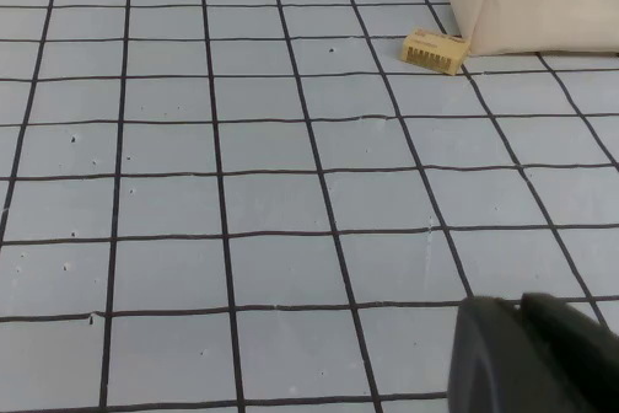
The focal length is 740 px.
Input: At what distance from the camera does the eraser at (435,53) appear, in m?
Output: 0.434 m
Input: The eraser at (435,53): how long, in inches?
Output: 1.4 in
